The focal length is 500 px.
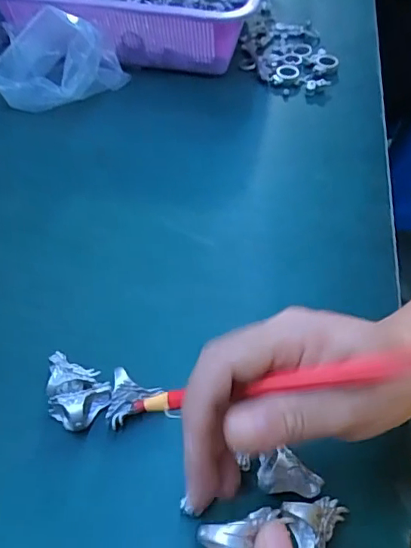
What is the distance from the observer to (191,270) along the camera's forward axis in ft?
1.32

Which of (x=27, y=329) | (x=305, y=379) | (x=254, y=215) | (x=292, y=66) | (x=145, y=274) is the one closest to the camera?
(x=305, y=379)

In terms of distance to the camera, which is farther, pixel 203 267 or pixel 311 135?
pixel 311 135

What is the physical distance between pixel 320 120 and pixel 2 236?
12.90 inches

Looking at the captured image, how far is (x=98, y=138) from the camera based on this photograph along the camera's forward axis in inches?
20.42

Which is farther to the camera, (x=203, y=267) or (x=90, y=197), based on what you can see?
(x=90, y=197)

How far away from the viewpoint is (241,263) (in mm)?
410

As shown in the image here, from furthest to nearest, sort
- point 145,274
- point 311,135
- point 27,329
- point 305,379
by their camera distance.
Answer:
point 311,135 → point 145,274 → point 27,329 → point 305,379

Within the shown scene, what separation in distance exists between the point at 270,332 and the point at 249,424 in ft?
0.13

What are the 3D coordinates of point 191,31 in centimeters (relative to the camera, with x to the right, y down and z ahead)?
(-1.4, -24.2, 51.5)

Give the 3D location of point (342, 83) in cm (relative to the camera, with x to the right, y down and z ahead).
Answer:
(14.7, -20.4, 54.6)

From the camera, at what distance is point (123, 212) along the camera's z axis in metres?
0.44

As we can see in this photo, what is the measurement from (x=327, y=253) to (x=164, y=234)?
0.455ft

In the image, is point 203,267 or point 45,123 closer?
point 203,267

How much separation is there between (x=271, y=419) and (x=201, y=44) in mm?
448

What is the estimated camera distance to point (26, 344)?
35.7 cm

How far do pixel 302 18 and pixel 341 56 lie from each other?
7.8 cm

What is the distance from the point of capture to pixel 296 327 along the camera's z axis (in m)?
0.21

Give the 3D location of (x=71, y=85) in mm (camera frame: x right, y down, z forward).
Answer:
(-136, -191, 525)

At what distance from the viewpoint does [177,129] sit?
530mm

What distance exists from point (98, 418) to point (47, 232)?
179 mm

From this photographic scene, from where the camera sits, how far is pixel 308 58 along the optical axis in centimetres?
56.5

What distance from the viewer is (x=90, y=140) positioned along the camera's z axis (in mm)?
517
